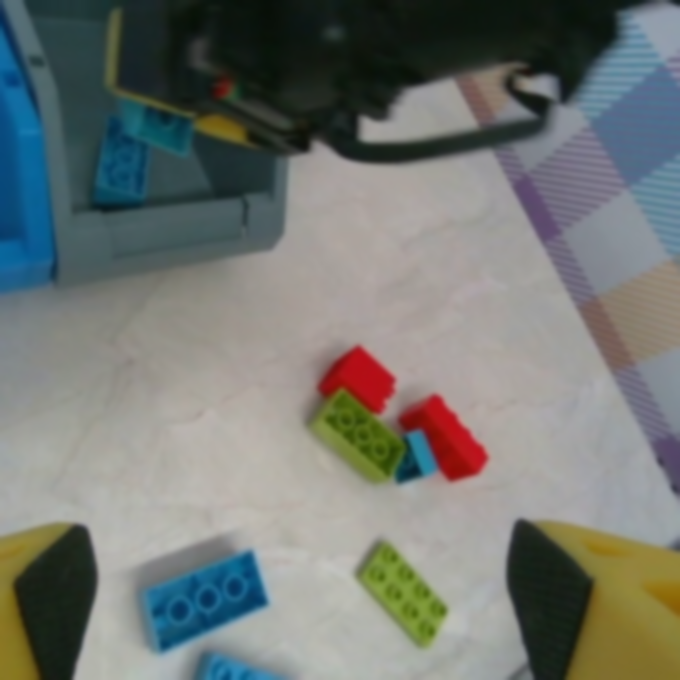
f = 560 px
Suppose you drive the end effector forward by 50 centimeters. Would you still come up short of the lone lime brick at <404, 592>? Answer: Nope.
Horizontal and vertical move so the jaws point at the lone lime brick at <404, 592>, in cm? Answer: 7.0 centimeters right and 23.1 centimeters down to line up with the lone lime brick at <404, 592>.
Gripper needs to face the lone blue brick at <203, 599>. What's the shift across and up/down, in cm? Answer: Move 5.0 centimeters left and 18.2 centimeters down to align with the lone blue brick at <203, 599>.
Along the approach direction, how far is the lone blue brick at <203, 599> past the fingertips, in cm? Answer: Looks like 13.8 centimeters.
